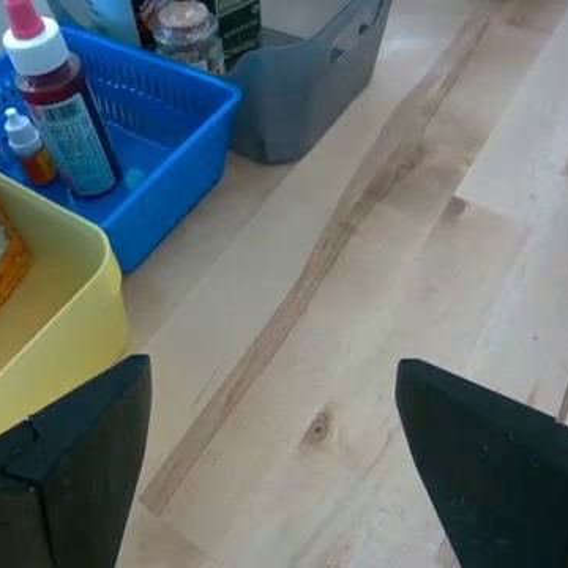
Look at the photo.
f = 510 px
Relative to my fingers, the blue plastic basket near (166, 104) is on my left.
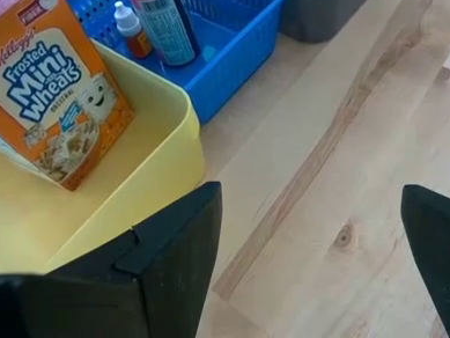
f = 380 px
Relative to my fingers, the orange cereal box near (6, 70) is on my left.
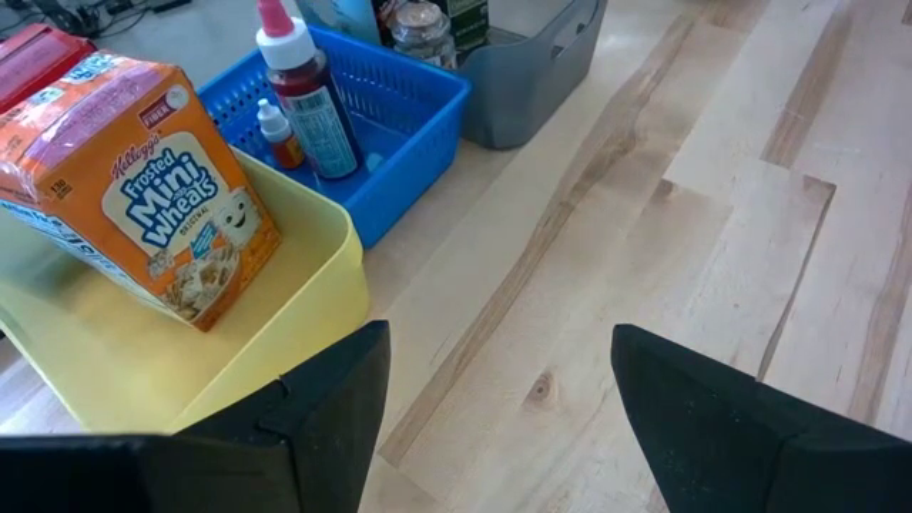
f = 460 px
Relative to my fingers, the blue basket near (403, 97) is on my left.
